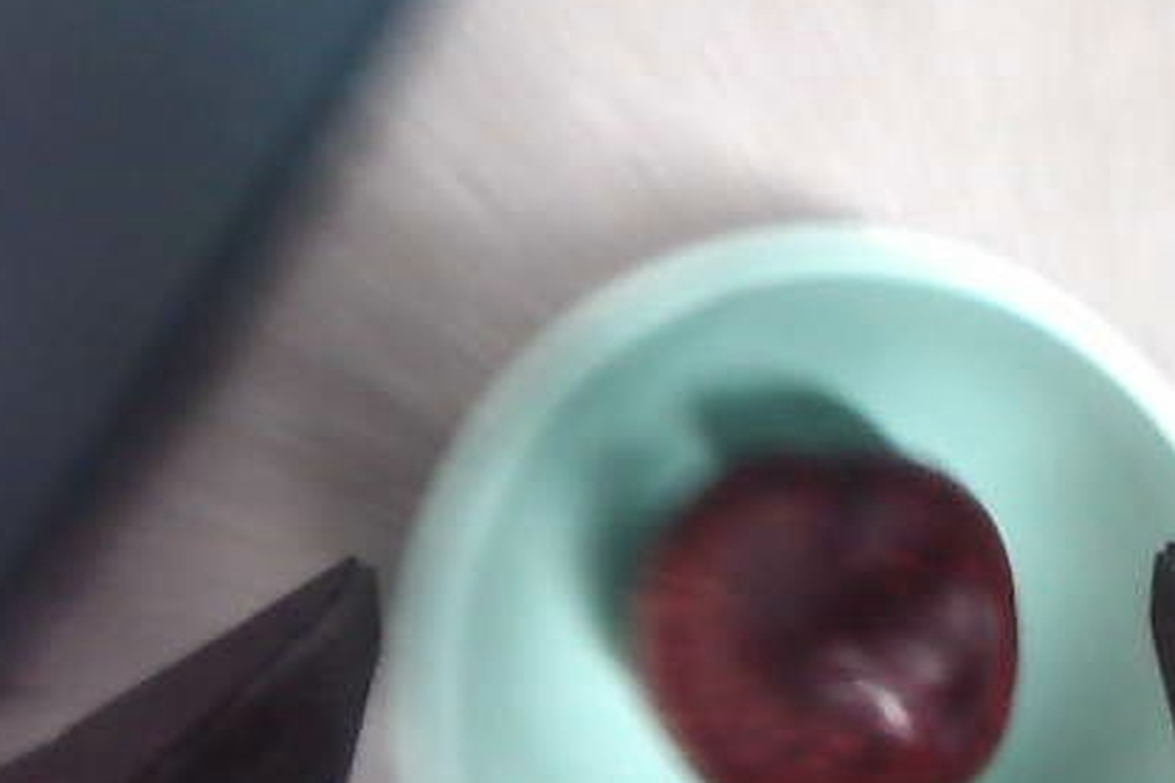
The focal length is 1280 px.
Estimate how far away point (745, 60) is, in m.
0.257
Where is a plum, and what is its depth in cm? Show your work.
Position in the image: (827, 643)
Opposite edges: (632, 643), (1015, 643)
Apparent span = 1015 - 632 = 383 px
Actual span: about 5.8 cm
Distance from the camera = focal length * actual span / apparent span = 1280 * 5.8 / 383 = 19.4 cm
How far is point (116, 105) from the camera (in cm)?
24.4
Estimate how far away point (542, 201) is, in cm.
24.9
